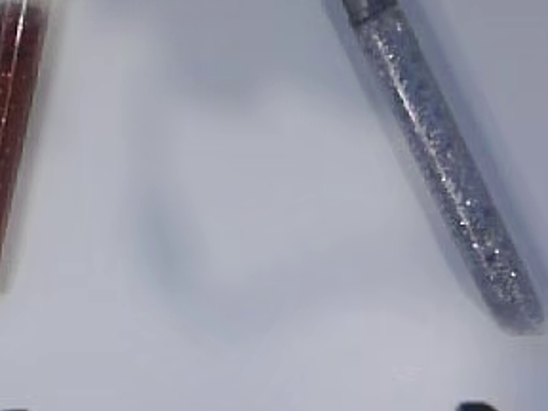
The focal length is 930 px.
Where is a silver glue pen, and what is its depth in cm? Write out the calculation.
Position in the image: (429, 136)
Endpoints: (403, 127), (447, 105)
Apparent size = √((447 - 403)² + (127 - 105)²) = 49 px
True size ≈ 1.3 cm
Depth = focal length · true size / apparent size = 930 · 1.3 / 49 = 24.7 cm
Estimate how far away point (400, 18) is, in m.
0.25
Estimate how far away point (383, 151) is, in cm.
26.6
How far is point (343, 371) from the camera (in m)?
0.28
